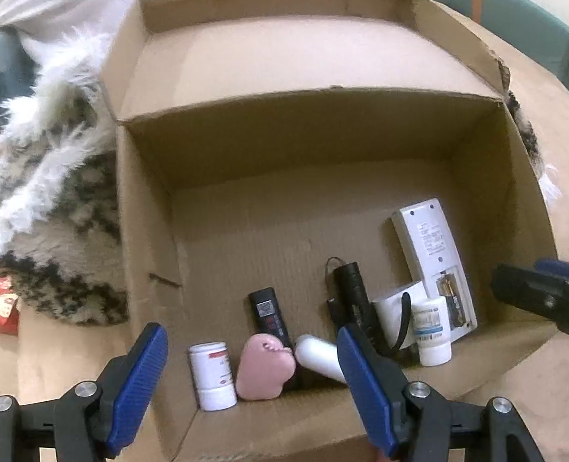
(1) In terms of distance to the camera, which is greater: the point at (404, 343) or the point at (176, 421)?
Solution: The point at (404, 343)
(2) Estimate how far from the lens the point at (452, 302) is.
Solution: 8.8 inches
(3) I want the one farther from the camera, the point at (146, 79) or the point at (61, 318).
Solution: The point at (61, 318)
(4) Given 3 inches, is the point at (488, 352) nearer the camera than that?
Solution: No
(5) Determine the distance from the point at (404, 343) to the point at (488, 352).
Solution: 2.6 inches
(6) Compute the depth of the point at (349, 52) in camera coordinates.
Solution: 7.8 inches
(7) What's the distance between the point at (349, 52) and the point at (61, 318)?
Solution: 12.6 inches
